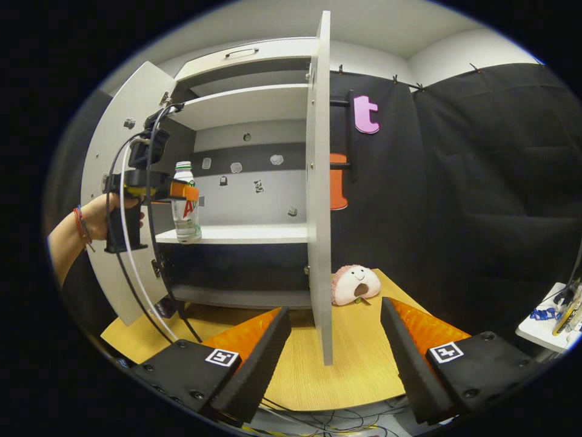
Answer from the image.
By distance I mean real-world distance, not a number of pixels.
**Question:** How distant is the spot at column 382, row 188 from the spot at column 485, row 281? Answer in a sentence.
**Answer:** A string stretched from the spot at column 485, row 281 to the spot at column 382, row 188 would measure 856 millimetres.

**Question:** dist the spot at column 462, row 124 to the spot at column 324, row 223? Answer in a sentence.
**Answer:** Measured point to point, the spot at column 462, row 124 and the spot at column 324, row 223 are 1149 millimetres apart.

**Question:** Measure the spot at column 365, row 184 to the spot at column 456, row 193, straight line. Answer in a sentence.
**Answer:** Measured point to point, the spot at column 365, row 184 and the spot at column 456, row 193 are 534 millimetres apart.

**Question:** does the spot at column 462, row 124 sit further than 2000 millimetres away from the lens
**Answer:** Nope.

